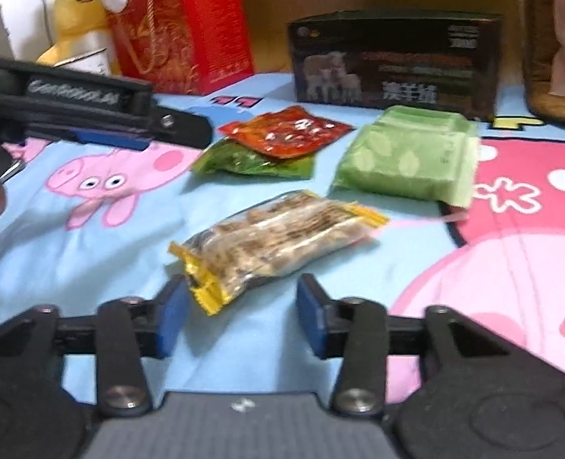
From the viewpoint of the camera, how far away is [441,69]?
28.6 cm

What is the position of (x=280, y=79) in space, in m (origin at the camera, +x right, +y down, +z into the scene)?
(0.000, -0.188, 0.472)

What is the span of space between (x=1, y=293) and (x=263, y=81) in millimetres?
386

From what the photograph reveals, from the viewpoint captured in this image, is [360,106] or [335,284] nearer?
[335,284]

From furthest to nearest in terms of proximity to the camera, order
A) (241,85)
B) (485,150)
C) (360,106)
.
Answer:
(241,85) → (360,106) → (485,150)

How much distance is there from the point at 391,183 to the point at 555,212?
0.098 metres

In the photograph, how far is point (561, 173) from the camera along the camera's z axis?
0.205 metres

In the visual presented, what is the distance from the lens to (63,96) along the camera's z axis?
0.415ft

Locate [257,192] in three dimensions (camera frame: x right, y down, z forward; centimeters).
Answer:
(-1.6, -2.3, 24.8)

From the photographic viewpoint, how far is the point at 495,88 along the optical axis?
0.274m

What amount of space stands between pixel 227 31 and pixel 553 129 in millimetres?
400

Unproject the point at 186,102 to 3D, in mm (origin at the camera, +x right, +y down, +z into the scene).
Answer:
(-114, -152, 448)

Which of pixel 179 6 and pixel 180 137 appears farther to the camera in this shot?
pixel 179 6

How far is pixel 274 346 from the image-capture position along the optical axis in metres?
0.152

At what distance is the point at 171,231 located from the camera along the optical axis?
0.749 ft

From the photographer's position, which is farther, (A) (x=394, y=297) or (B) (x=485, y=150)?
(B) (x=485, y=150)

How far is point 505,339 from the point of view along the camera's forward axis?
76 millimetres

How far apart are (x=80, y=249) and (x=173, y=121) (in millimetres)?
108

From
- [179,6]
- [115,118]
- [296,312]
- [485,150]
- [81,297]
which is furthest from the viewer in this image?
[179,6]

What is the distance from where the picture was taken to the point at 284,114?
0.317m

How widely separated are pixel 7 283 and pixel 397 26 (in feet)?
1.144

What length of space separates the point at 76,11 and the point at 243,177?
1.530 feet

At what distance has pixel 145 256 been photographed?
0.213 metres
